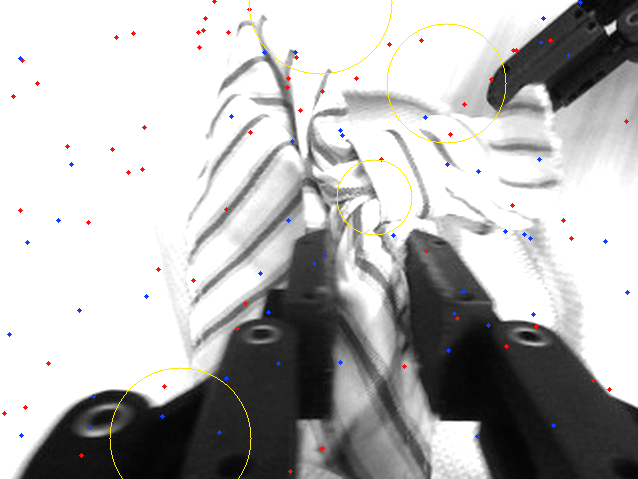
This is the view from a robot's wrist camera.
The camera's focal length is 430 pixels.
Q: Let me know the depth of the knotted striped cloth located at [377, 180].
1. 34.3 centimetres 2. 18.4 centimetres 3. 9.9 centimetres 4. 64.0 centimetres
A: 3
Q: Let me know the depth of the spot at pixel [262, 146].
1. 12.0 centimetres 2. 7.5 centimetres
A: 1
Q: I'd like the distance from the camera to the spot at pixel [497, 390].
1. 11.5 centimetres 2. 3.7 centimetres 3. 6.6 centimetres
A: 3
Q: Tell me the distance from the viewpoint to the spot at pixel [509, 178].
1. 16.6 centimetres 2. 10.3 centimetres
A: 2
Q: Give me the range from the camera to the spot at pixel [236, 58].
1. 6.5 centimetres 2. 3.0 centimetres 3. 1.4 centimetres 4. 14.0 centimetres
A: 4
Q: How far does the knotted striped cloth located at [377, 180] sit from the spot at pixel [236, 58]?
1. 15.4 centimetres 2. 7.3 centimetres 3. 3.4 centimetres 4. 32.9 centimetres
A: 2
